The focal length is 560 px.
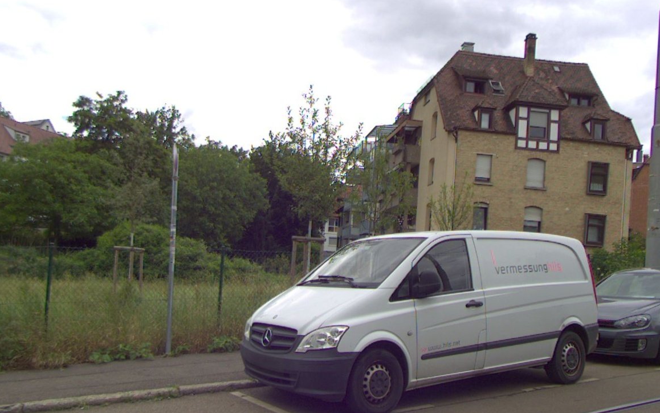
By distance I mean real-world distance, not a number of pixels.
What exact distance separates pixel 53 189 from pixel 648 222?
39255mm

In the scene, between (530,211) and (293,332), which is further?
(530,211)

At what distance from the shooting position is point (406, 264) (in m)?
5.91

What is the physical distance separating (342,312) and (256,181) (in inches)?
1975

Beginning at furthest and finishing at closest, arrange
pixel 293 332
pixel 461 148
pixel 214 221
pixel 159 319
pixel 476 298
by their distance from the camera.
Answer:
1. pixel 214 221
2. pixel 461 148
3. pixel 159 319
4. pixel 476 298
5. pixel 293 332

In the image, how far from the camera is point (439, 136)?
37.3 meters

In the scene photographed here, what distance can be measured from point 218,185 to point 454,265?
4287cm

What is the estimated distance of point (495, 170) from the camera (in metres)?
36.6

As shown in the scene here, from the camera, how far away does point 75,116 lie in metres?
46.5

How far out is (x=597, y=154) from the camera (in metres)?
37.7

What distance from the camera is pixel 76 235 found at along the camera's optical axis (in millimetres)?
50084

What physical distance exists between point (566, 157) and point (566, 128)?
74.6 inches

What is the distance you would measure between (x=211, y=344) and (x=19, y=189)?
130 ft

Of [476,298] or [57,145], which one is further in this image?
[57,145]

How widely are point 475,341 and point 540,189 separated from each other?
32936 mm

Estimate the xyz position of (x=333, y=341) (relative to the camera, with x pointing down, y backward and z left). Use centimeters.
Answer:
(120, -517, -3)

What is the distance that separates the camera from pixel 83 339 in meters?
7.51

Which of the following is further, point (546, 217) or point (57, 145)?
point (57, 145)

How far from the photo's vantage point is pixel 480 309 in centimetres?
636

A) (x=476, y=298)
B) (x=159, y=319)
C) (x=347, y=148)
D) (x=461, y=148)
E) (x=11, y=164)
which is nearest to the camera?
(x=476, y=298)

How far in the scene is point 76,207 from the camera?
39446mm

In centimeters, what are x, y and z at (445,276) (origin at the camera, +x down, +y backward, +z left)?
(79, -663, -134)

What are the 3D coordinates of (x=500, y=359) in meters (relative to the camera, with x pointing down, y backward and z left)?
(1.70, -6.54, -1.96)
